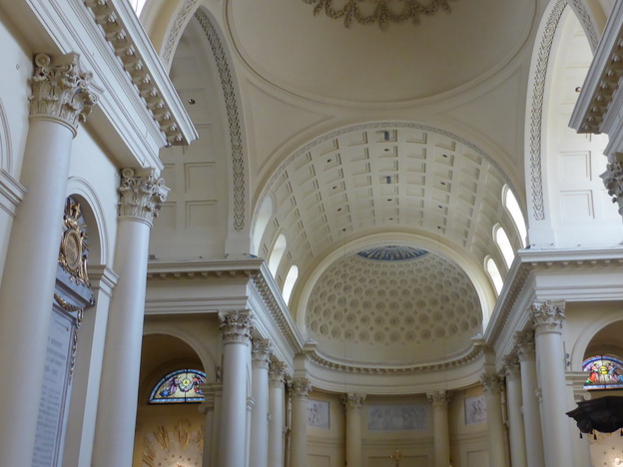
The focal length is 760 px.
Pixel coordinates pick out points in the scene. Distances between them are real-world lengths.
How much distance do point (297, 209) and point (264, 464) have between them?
8164 mm

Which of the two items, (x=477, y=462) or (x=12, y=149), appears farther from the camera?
(x=477, y=462)

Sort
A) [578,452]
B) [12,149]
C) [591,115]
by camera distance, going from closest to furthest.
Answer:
[12,149] → [591,115] → [578,452]

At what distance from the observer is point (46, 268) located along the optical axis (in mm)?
9009

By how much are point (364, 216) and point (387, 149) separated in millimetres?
5093

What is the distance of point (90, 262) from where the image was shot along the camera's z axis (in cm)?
1163

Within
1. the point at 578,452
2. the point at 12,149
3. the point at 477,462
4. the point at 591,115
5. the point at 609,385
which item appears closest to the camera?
the point at 12,149

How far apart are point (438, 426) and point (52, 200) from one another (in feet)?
84.6

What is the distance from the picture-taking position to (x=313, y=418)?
32.4 metres

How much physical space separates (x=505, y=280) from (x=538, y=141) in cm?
505

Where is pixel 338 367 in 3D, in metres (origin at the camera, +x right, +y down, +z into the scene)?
(1.20, 5.73, 32.71)

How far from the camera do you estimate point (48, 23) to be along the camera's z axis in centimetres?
929

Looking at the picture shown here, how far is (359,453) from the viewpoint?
32.3 metres

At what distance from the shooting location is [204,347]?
2145 cm

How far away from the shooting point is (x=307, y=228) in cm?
2737

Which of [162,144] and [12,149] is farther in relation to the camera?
[162,144]

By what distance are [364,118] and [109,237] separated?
11951mm

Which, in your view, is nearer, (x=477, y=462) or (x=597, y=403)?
(x=597, y=403)

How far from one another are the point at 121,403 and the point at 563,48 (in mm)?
13553

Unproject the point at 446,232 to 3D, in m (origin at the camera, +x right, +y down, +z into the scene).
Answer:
(5.17, -0.06, 28.86)

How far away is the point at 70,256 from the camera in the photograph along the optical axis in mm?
10769

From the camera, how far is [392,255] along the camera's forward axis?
32.7m

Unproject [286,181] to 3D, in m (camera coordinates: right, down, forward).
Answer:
(-0.76, -1.61, 23.61)
